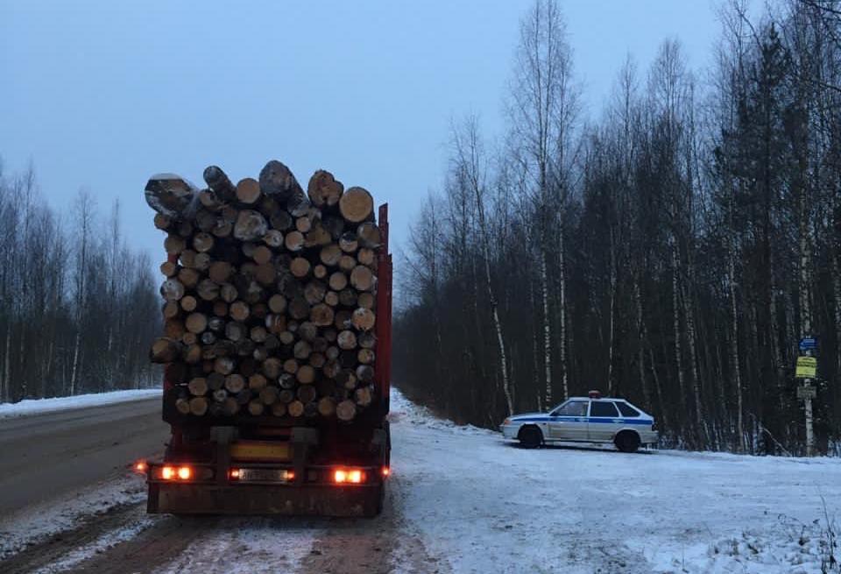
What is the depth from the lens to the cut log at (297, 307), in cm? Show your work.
Opposite edges: (298, 296), (298, 320)
Physical size parallel to the image plane ≈ 25.8 cm
Size in pixels = 320 − 296 = 24 px
Focal length ≈ 730 px
Depth = focal length × physical size / size in pixels = 730 × 25.8 / 24 = 784.8 cm
